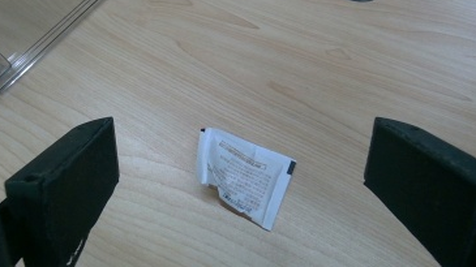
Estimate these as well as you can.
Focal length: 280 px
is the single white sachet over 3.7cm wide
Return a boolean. True
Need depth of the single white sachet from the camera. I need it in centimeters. 18.4cm.
